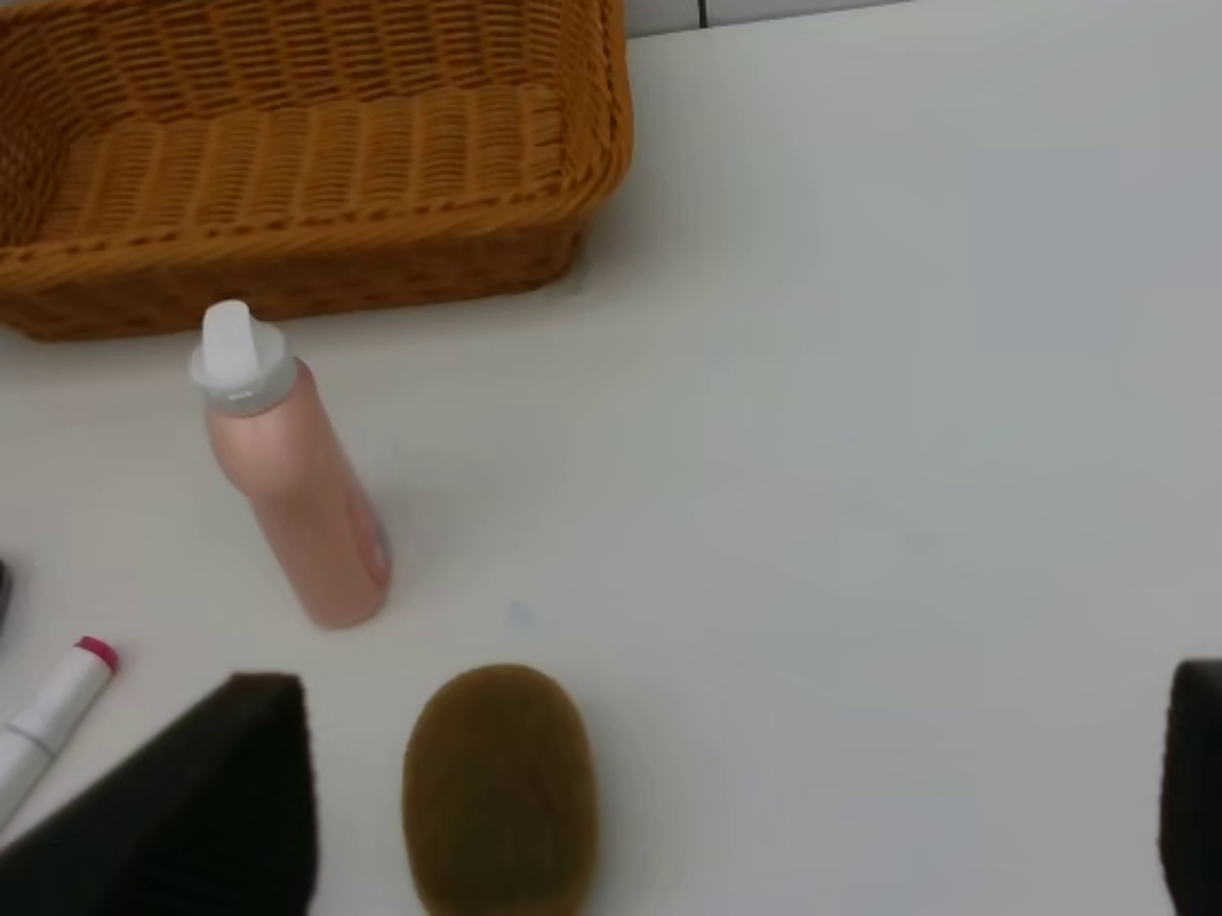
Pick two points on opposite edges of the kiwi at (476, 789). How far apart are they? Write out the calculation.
Real size ≈ 5.3 cm
Opposite edges: (403, 789), (595, 789)
Apparent size = 595 - 403 = 192 px
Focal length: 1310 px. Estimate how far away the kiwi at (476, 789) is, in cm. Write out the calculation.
Depth = focal length * real size / apparent size = 1310 * 5.3 / 192 = 36.2 cm
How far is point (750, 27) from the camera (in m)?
0.657
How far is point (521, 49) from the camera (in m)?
0.629
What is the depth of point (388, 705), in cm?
42.4
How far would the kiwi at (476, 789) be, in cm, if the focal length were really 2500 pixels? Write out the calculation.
Depth = focal length * real size / apparent size = 2500 * 5.3 / 192 = 69.0 cm
